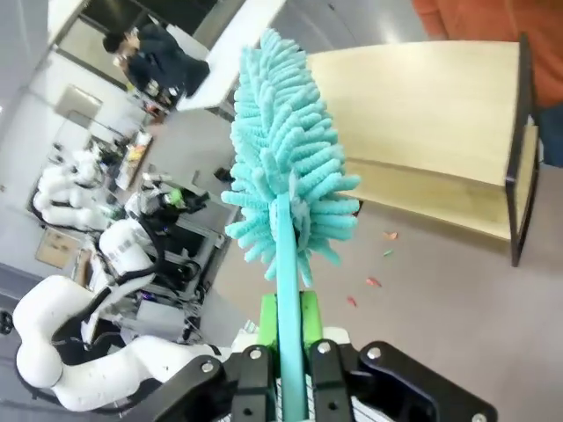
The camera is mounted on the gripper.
1. The surface at 482,321 and the surface at 294,142: distance? No need to be exact.
528 millimetres
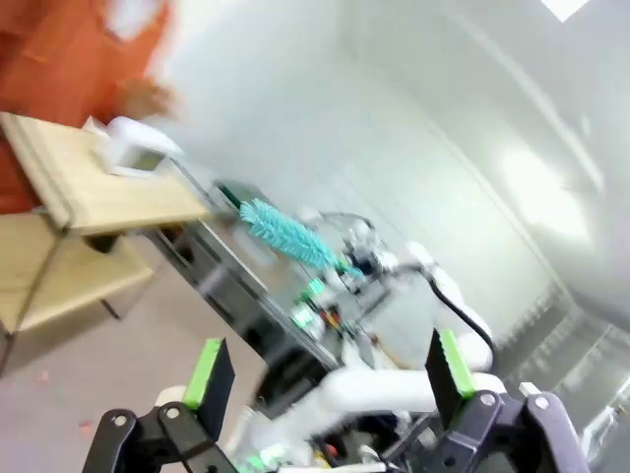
2. The surface at 316,177 and the surface at 147,322: distance? No need to be exact.
2812 millimetres
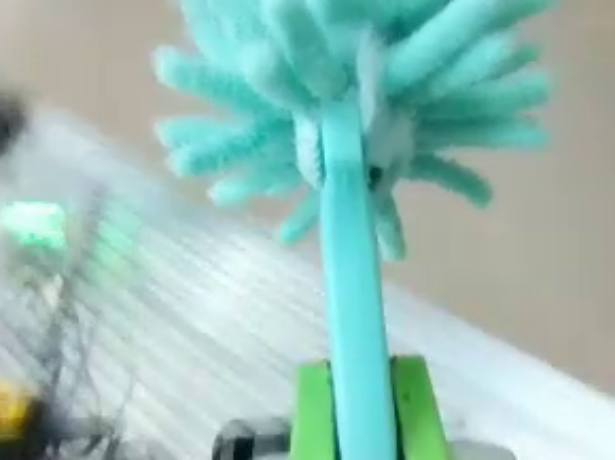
3. The surface at 344,162 and the surface at 145,100: distance? No need to be exact.
638 millimetres
